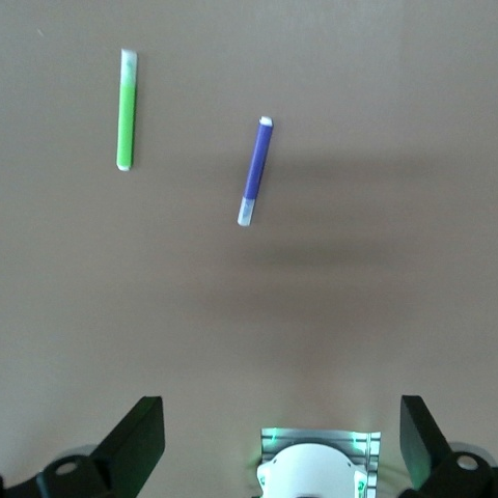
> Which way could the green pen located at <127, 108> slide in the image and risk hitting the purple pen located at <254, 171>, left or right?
right
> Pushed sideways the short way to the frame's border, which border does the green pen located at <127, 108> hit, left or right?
left
